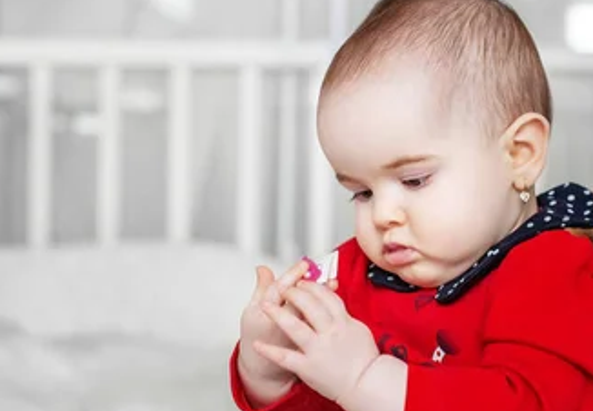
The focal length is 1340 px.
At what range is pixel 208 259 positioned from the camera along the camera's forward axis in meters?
2.18

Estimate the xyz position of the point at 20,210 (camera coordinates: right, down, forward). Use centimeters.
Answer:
(-52, 1, 258)

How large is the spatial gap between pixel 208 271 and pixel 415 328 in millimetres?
1256

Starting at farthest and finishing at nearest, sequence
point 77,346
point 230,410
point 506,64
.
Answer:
point 77,346 > point 230,410 > point 506,64

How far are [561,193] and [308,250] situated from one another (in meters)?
1.44

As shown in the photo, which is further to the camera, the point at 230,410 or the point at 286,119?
the point at 286,119

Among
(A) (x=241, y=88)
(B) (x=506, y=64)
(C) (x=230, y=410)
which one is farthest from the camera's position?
(A) (x=241, y=88)

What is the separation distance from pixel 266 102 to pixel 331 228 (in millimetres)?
315

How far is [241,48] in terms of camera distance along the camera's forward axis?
2352 millimetres

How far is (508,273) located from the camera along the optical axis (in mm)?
875

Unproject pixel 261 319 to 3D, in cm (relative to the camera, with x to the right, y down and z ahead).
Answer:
(-2, 8, 91)

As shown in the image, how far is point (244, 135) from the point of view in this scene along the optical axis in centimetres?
235

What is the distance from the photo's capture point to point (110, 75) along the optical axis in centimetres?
237

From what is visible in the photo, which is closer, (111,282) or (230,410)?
(230,410)

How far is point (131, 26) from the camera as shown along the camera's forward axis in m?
2.54

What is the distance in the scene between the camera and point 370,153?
87 cm

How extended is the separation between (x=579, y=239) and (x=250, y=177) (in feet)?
4.76

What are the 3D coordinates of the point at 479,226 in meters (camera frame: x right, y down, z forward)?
(0.12, 0.01, 0.89)

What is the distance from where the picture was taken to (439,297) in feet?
2.99

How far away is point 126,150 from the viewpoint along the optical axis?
2608mm

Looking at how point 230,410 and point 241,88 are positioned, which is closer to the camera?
point 230,410

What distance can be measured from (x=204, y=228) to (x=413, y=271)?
5.41 feet

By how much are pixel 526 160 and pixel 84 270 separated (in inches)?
53.5
